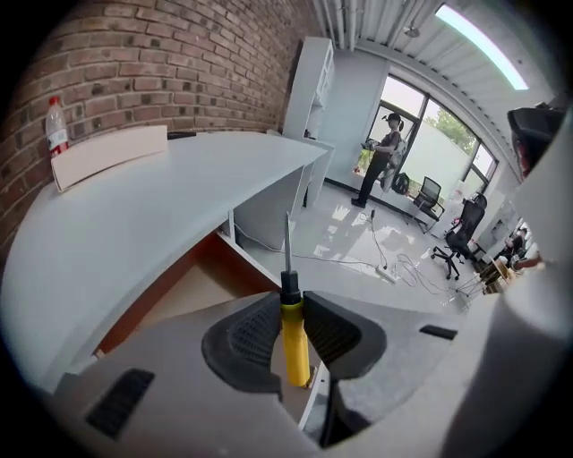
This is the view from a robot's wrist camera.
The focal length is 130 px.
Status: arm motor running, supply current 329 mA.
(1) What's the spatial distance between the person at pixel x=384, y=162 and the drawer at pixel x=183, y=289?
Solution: roughly 254.8 cm
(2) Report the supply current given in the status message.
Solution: The supply current is 329 mA.
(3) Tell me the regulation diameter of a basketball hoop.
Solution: 18 inches (about 46 cm)
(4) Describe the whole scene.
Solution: A gripper holds a screwdriver with a yellow and black handle above an open drawer under a white desk. Behind it is a bright office with a brick wall, a shiny pale floor, office chairs and large windows. Someone stands near the windows, and cables lie across the floor.
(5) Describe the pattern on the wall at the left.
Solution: Rows of bricks with pale mortar lines
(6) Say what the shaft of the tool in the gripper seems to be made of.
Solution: Metal
